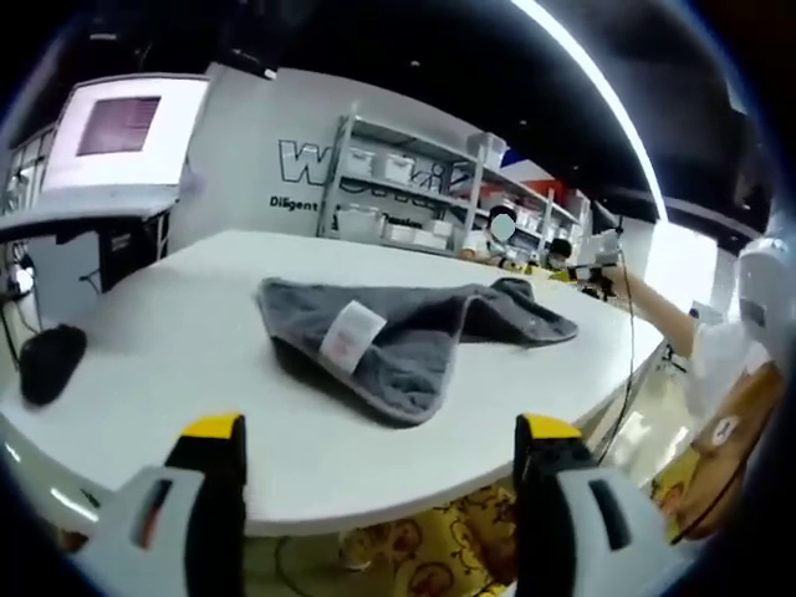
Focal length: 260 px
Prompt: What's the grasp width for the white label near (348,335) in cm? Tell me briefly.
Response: The width of the white label near (348,335) is 3.0 cm.

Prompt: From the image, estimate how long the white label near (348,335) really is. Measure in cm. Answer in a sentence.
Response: The longest visible dimension of the white label near (348,335) is 4.6 cm.

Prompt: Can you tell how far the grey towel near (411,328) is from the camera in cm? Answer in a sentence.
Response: The grey towel near (411,328) has a depth from the camera of 31.4 cm.

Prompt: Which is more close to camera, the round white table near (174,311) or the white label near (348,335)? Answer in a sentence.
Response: When the round white table near (174,311) and the white label near (348,335) are compared by distance to the camera, the closer is the white label.

